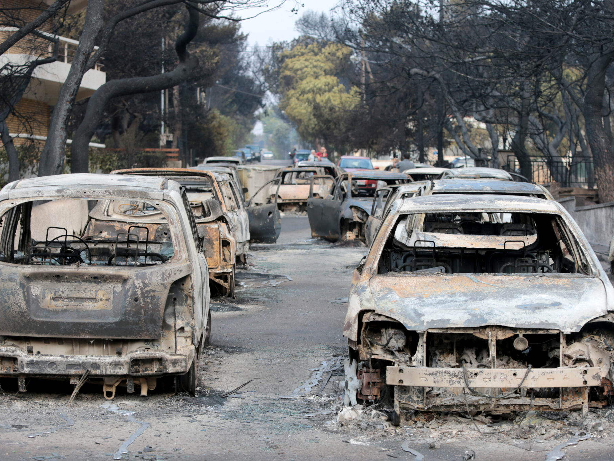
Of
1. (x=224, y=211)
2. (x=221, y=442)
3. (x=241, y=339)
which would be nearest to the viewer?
(x=221, y=442)

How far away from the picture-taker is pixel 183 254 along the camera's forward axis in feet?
18.8

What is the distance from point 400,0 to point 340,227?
32.3 ft

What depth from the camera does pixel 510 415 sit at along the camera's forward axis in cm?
518

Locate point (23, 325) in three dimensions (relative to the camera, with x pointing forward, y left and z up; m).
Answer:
(5.48, 1.95, -0.65)

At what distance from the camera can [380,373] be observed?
207 inches

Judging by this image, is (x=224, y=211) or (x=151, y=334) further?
(x=224, y=211)

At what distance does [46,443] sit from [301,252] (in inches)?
476

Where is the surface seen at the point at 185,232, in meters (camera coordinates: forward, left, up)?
(5.90, 0.90, -0.01)

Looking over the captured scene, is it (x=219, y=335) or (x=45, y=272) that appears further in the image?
(x=219, y=335)

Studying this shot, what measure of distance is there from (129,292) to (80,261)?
1139 mm

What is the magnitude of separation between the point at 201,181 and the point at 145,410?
7218 mm

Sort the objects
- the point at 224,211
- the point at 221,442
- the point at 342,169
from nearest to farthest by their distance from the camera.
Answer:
the point at 221,442
the point at 224,211
the point at 342,169

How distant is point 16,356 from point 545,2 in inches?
495

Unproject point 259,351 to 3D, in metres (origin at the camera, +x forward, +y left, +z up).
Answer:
(7.58, 0.46, -1.15)

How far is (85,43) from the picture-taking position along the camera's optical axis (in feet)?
44.4

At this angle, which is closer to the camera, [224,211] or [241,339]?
[241,339]

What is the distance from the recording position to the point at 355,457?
4.56 metres

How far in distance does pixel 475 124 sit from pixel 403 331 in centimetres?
5828

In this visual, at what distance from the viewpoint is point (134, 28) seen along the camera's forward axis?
34.4m

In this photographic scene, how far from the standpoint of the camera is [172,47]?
4103cm

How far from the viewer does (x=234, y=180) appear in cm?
1352

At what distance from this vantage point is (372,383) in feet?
17.3
